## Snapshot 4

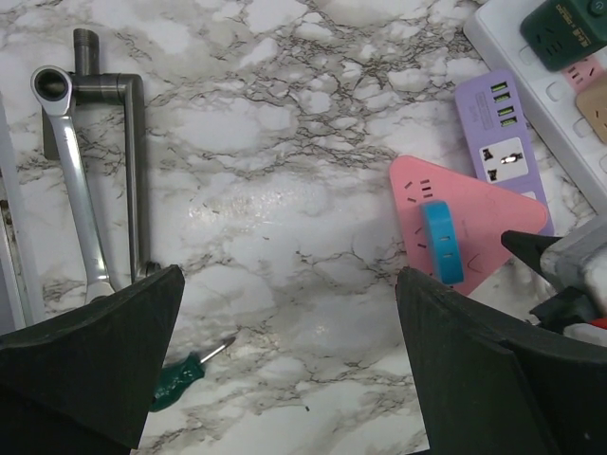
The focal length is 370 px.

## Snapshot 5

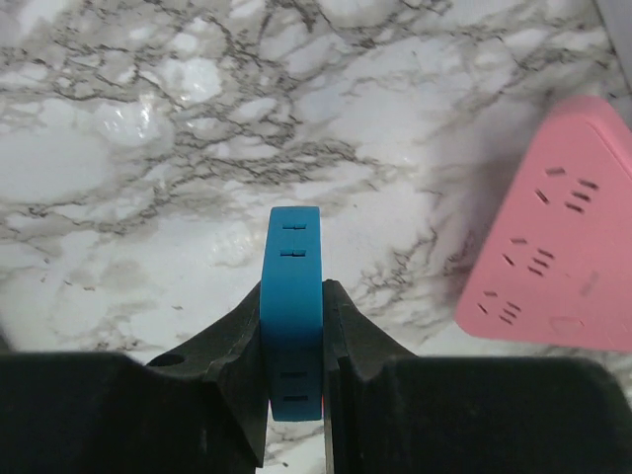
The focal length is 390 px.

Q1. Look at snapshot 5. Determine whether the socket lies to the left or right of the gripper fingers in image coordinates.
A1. right

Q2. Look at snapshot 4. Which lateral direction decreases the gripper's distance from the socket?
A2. right

